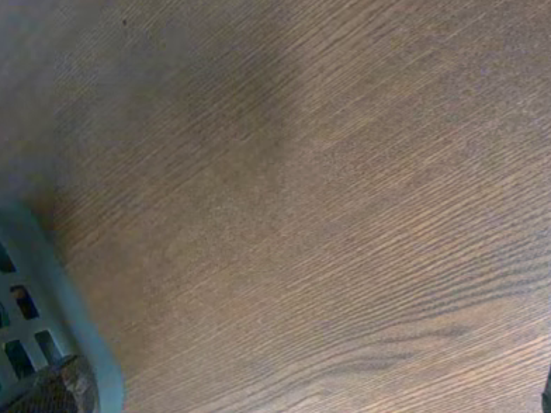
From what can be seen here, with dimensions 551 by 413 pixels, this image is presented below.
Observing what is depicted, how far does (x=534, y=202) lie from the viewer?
0.234m

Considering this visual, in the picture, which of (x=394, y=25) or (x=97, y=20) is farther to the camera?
(x=97, y=20)

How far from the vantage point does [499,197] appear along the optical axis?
241mm

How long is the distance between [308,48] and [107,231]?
20.2cm

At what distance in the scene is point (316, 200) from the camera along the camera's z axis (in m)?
0.286

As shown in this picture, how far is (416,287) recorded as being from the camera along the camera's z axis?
26.3cm

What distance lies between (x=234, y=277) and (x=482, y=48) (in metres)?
0.209

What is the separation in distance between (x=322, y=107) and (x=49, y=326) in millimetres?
244

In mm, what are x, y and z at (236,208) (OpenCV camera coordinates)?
(-25, 1, 310)

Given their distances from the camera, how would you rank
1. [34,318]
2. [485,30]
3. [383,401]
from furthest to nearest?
[34,318] > [383,401] > [485,30]

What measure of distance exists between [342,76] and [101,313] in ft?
0.835

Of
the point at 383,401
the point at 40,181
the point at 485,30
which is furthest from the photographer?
the point at 40,181

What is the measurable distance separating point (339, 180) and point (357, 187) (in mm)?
12

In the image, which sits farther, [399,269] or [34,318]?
[34,318]

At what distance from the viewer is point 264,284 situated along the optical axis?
305 millimetres

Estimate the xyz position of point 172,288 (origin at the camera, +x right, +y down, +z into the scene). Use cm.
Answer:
(-7.3, 5.9, 33.6)

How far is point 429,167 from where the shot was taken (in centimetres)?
25.6

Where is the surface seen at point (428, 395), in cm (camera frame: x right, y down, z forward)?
(9.2, 11.4, 26.4)

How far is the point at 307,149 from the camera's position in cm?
28.6

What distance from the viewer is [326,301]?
0.943 feet

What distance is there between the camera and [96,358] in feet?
1.154

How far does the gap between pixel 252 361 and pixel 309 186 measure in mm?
127
